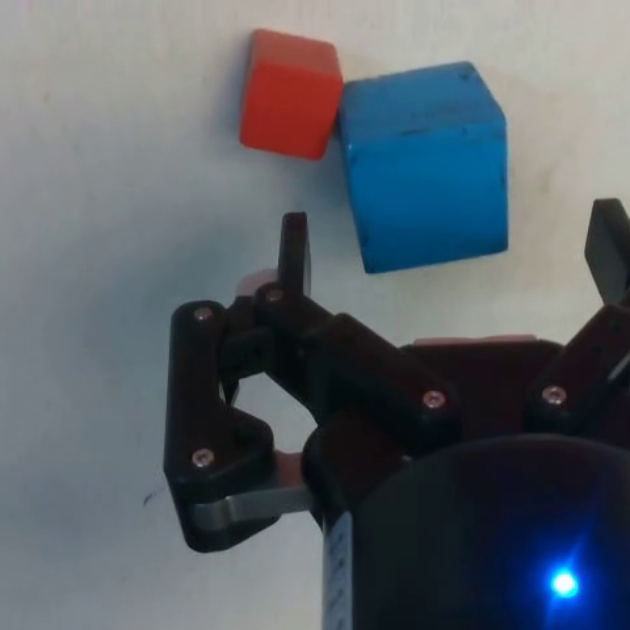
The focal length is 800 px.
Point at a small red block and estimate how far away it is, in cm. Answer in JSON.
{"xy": [292, 96], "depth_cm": 25.4}
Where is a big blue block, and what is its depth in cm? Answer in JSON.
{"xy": [424, 163], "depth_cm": 25.0}
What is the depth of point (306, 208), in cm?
31.5
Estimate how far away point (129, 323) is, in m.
0.342
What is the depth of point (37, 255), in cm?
31.7
